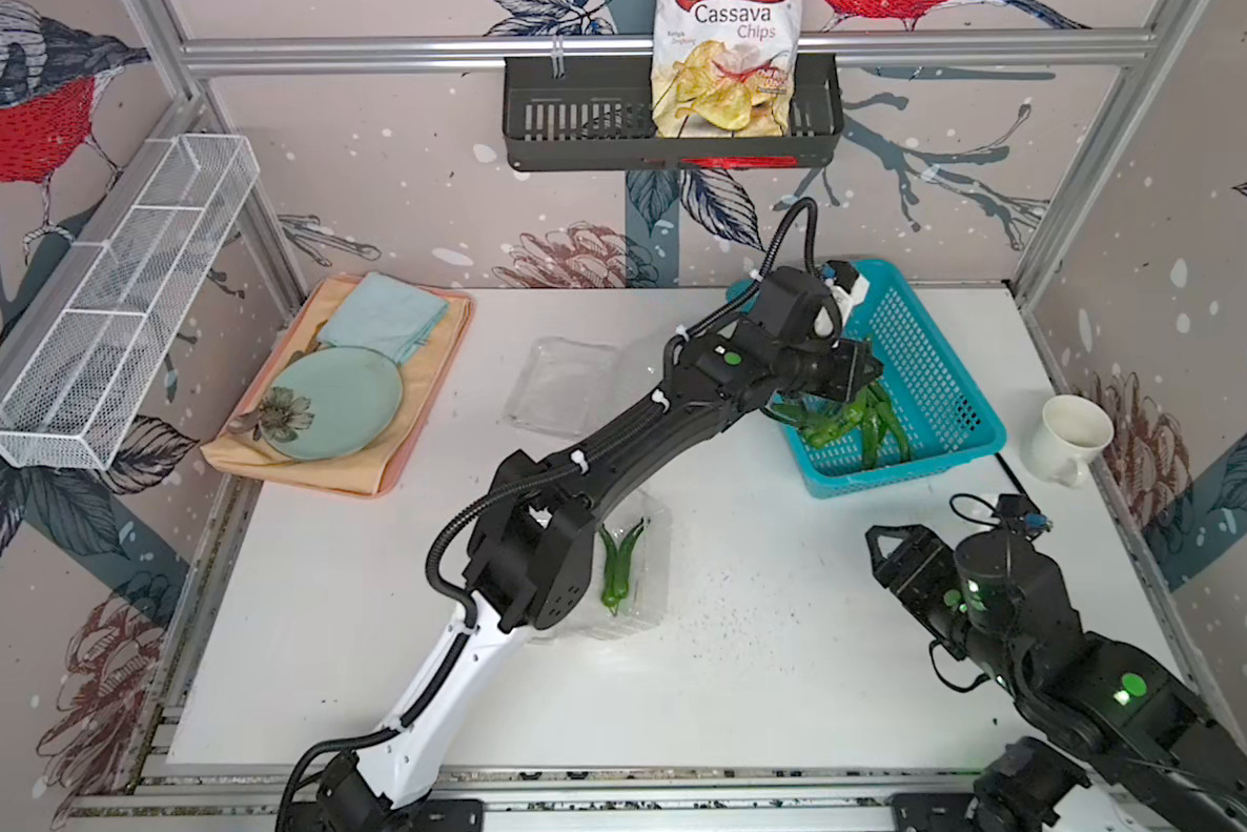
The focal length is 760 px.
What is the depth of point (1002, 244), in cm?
121.0
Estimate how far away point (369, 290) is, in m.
1.204
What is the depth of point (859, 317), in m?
1.160
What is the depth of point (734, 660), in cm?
85.9
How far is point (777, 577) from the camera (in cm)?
92.2
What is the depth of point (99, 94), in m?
0.836
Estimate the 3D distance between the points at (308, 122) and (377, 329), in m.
0.310
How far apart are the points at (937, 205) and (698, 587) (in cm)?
68.1
